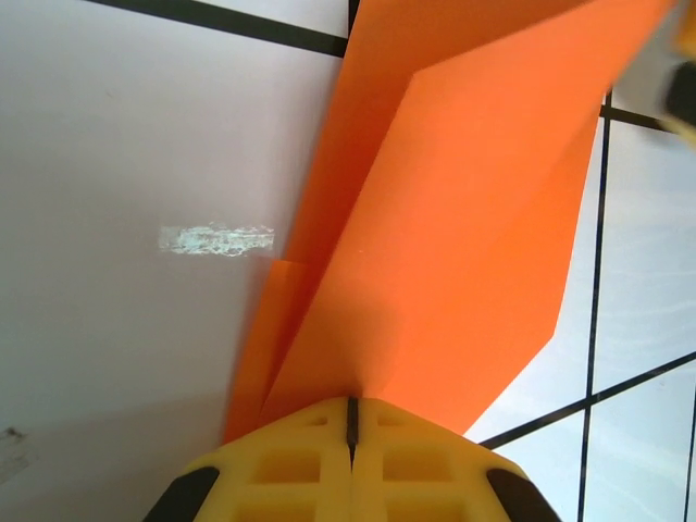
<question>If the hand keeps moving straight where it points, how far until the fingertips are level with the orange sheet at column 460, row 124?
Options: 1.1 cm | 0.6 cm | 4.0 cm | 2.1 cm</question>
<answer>2.1 cm</answer>
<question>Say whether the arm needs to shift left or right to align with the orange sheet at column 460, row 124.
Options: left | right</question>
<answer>right</answer>
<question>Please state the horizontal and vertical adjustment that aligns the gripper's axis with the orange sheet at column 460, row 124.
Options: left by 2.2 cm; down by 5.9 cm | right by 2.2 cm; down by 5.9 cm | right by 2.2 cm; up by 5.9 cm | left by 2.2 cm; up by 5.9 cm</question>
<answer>right by 2.2 cm; up by 5.9 cm</answer>
